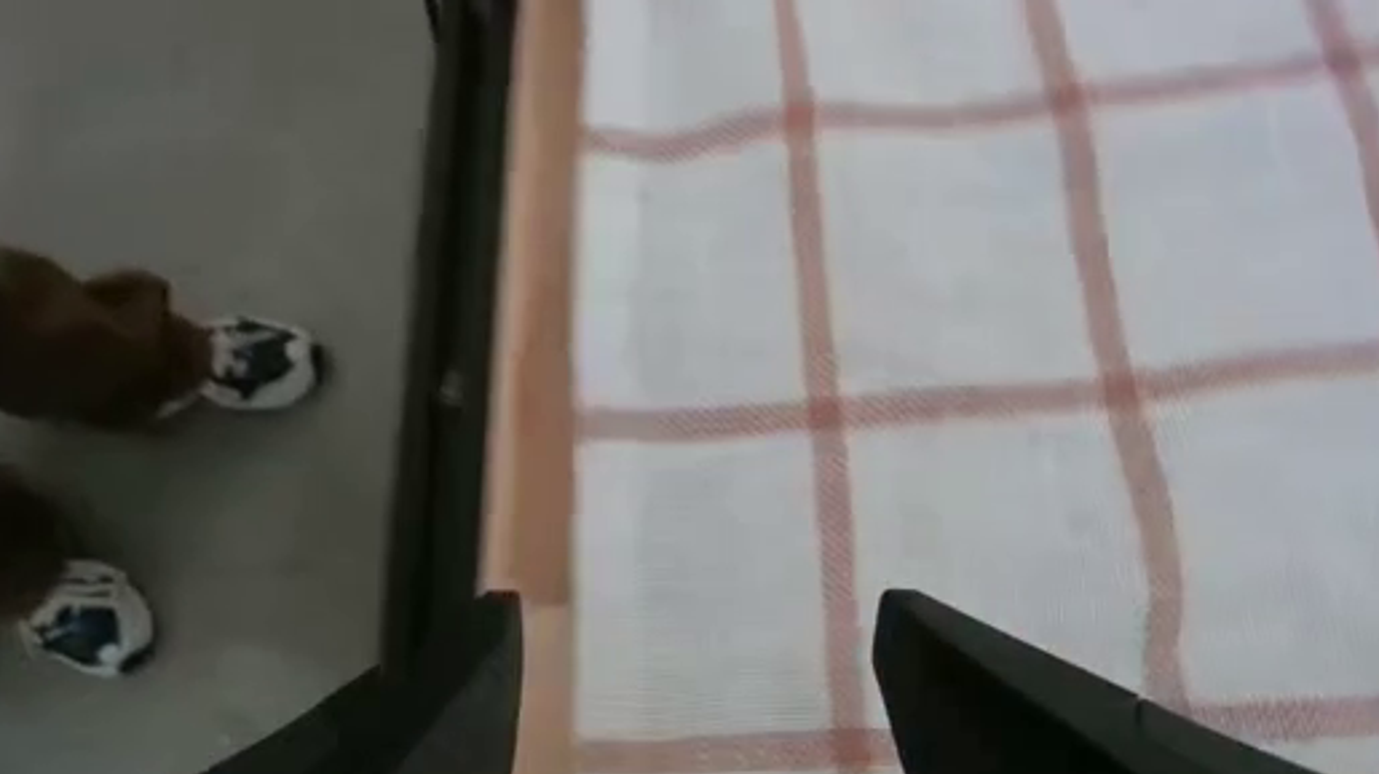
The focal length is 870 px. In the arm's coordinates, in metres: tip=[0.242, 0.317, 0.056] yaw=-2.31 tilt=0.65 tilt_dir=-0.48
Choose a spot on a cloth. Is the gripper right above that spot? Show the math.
Cloth: pixel (1032, 336)
Going straight down, the gripper lands at: (750, 666)
Gap right in the picture ≈ 0.060 m
Gap up in the picture ≈ 0.067 m
Picture right, in the arm's axes = (cos(yaw), sin(yaw)) = (cos(-2.31), sin(-2.31)) = (-0.674, -0.739)
Picture up, in the arm's axes = (-sin(yaw), cos(yaw)) = (0.739, -0.674)
Move = gap right × picture right + gap up × picture up = 0.060 × (-0.674, -0.739) + 0.067 × (0.739, -0.674) = (0.009, -0.089) m
Target = tip + move = (0.242, 0.317) + (0.009, -0.089) = (0.251, 0.228) m
Length of the move = √(0.009² + (-0.089)²) = 0.089 m
Lined up (within 0.02 m)? 0.089 ≥ 0.02, so no
